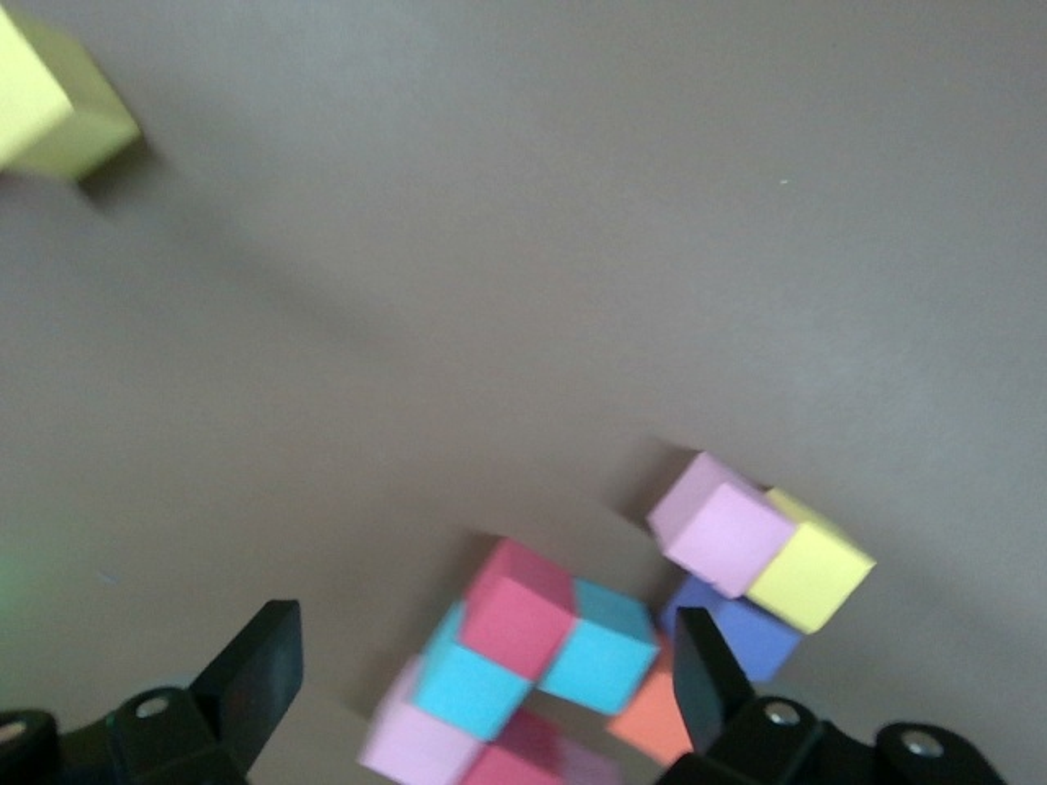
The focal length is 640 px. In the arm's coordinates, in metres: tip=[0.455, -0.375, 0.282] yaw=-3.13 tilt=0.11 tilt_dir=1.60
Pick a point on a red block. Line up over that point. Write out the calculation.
Red block: pixel (524, 614)
Where the gripper would land: (512, 406)
Error right in the picture ≈ 0.004 m
Error up in the picture ≈ -0.130 m
Picture right, in the arm's axes = (cos(yaw), sin(yaw)) = (cos(-3.13), sin(-3.13)) = (-1.000, -0.012)
Picture up, in the arm's axes = (-sin(yaw), cos(yaw)) = (0.012, -1.000)
Move = error right × picture right + error up × picture up = 0.004 × (-1.000, -0.012) + (-0.130) × (0.012, -1.000) = (-0.006, 0.130) m
Goal = tip + move = (0.455, -0.375) + (-0.006, 0.130) = (0.449, -0.245) m
Length of the move = √((-0.006)² + 0.130²) = 0.130 m
Lined up before moving (within 0.02 m)? 0.130 ≥ 0.02, so no
